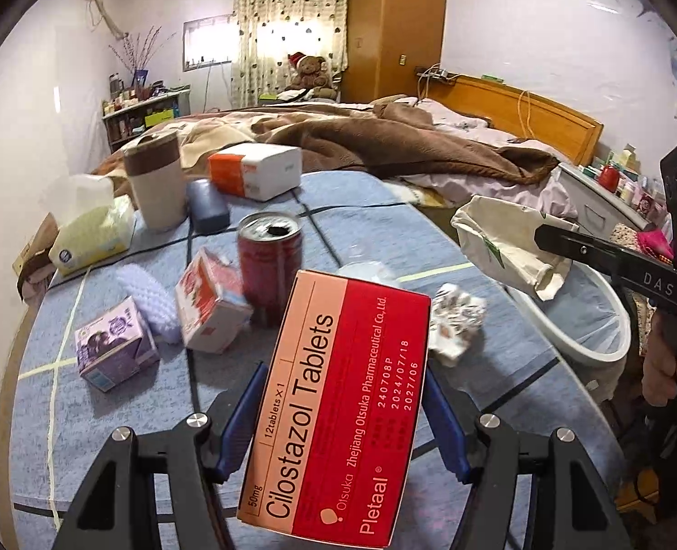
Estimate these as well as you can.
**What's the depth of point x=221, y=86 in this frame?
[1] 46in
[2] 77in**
2

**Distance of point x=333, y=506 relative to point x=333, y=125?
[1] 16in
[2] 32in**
2

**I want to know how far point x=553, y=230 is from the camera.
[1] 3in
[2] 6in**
2

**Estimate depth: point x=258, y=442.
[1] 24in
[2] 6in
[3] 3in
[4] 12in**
3

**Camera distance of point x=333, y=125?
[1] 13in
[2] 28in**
2

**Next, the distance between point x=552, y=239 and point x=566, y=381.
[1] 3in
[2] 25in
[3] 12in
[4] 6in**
4

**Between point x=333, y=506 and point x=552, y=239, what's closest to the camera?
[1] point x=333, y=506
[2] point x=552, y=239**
1

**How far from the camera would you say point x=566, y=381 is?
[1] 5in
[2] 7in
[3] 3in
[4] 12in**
2

